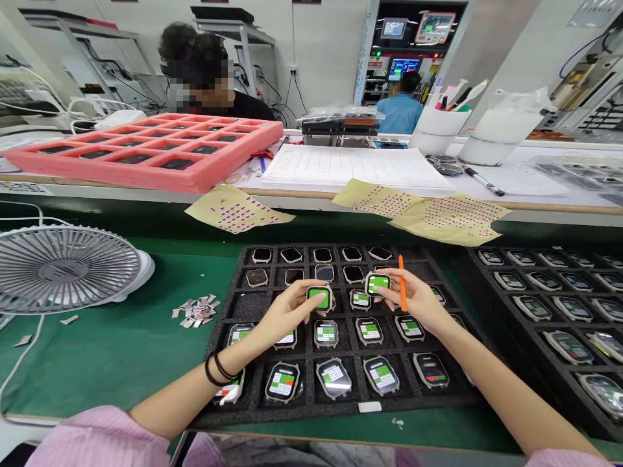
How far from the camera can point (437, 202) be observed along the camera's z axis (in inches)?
11.90

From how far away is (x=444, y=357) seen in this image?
302 millimetres

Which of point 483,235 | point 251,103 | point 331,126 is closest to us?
point 483,235

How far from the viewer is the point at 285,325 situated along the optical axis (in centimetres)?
26.5

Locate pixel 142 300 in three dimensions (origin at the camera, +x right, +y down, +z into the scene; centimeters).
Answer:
(-32.9, 17.4, 41.1)

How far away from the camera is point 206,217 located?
1.268 feet

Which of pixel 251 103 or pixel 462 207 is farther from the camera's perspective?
pixel 251 103

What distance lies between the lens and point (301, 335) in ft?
1.086

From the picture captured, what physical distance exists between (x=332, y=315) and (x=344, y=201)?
260mm

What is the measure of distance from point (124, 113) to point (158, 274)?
56.0 centimetres

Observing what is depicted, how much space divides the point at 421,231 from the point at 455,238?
66 mm

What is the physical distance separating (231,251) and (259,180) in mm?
295

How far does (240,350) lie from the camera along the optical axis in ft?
0.832

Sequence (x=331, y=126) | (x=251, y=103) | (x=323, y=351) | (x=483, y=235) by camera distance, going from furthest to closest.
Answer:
(x=251, y=103)
(x=331, y=126)
(x=483, y=235)
(x=323, y=351)

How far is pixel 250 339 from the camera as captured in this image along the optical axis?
258 millimetres

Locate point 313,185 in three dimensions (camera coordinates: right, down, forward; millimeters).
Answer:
(4, -98, 318)

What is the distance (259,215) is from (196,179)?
118mm

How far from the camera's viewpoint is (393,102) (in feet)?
5.956

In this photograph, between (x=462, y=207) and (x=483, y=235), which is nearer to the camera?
(x=462, y=207)

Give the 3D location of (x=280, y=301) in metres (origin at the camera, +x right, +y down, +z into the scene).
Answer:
(-0.043, 0.125, 0.287)

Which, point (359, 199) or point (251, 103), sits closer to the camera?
point (359, 199)

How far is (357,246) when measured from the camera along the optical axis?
496mm

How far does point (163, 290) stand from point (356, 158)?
524 millimetres
